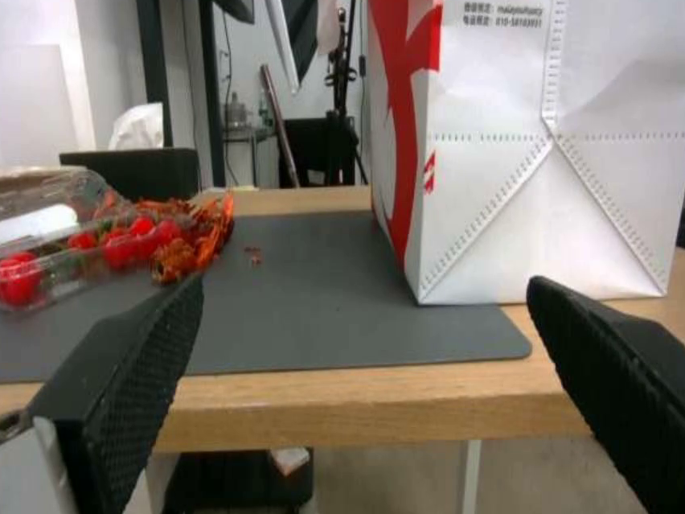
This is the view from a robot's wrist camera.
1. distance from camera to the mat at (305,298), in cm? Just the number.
31.7
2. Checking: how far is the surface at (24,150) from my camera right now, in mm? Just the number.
786
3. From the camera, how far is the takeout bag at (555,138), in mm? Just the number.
275
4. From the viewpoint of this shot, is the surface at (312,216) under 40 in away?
yes
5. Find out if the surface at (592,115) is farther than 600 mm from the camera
no
